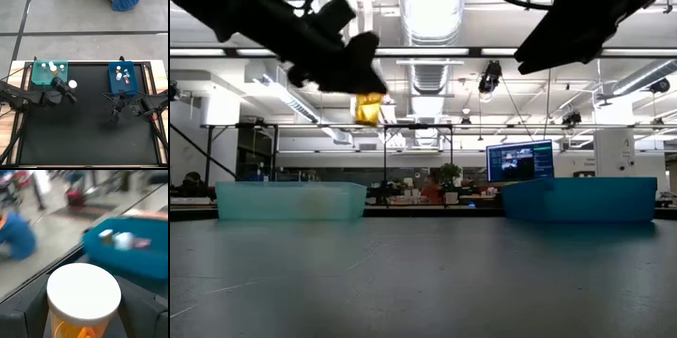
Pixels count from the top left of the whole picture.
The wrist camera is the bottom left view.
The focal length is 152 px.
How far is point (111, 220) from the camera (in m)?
0.557
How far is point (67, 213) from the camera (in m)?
3.487
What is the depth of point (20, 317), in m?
0.056
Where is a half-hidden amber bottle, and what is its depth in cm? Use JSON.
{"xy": [83, 299], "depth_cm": 8.1}
